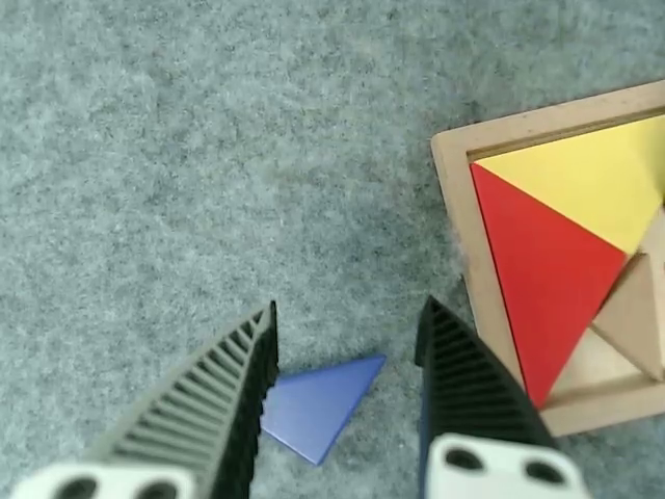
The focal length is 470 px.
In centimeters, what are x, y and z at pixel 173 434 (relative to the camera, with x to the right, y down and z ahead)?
(-2.9, 3.4, 8.6)

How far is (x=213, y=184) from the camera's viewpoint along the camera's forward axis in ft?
0.64

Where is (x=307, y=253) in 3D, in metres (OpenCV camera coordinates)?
(-0.010, 0.001, 0.191)

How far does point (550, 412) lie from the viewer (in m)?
0.18

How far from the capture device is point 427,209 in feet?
0.62

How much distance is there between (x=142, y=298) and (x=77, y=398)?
48 millimetres

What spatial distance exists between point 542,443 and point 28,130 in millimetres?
219

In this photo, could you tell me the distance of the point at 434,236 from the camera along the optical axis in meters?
0.19

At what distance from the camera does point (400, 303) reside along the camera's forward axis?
7.42 inches

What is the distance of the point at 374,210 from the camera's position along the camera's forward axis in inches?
7.52

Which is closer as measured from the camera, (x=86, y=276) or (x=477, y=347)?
(x=477, y=347)

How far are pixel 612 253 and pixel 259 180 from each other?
0.460 ft

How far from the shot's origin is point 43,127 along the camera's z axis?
7.80 inches

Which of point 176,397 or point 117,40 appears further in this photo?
point 117,40

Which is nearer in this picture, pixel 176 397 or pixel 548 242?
pixel 176 397

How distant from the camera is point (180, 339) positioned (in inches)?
7.52

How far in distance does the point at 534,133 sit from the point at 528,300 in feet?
0.21

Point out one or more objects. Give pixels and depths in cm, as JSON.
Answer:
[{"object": "red triangle", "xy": [551, 282], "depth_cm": 17.9}, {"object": "tray", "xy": [450, 178], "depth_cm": 18.8}, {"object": "dark blue triangle", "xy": [318, 404], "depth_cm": 17.9}]
